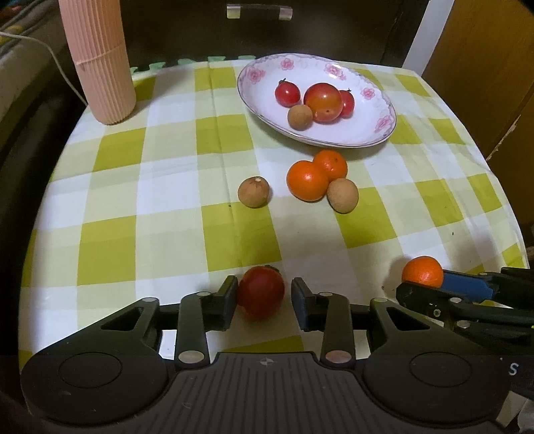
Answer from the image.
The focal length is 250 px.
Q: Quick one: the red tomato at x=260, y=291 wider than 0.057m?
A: no
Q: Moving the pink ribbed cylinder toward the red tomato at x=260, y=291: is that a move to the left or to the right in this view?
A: right
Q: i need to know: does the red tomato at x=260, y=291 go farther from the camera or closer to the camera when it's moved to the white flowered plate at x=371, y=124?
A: farther
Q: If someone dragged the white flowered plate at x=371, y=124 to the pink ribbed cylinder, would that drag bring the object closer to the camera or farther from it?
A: closer
